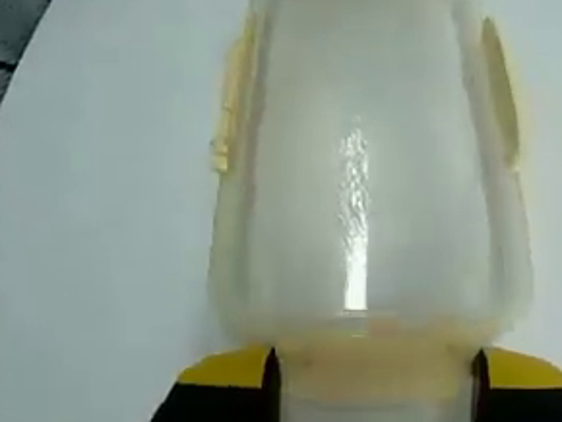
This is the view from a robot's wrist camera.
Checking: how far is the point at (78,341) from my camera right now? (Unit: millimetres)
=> 151
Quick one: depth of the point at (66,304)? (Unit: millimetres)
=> 157
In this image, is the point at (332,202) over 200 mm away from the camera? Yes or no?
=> No
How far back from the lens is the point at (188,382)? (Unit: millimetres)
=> 100
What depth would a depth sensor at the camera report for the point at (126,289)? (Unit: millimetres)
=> 155
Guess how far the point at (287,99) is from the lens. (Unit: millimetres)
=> 169
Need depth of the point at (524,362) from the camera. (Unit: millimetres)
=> 95
